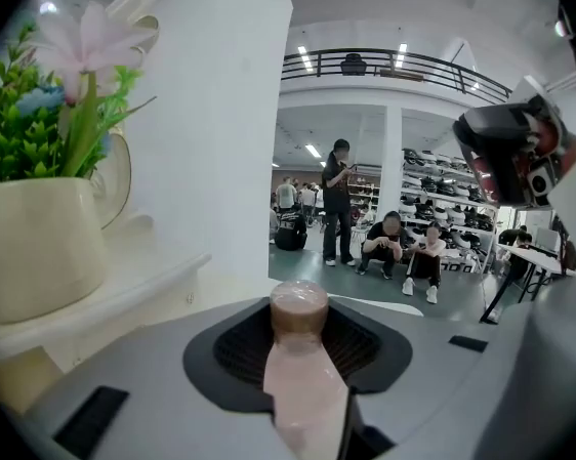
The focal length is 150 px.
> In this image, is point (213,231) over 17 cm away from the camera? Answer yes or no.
yes
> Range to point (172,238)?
25.2 cm
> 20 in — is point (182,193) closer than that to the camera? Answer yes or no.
yes
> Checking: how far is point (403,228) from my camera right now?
139.1 cm
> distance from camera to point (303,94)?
198.5 cm
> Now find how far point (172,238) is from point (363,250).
172.2 cm
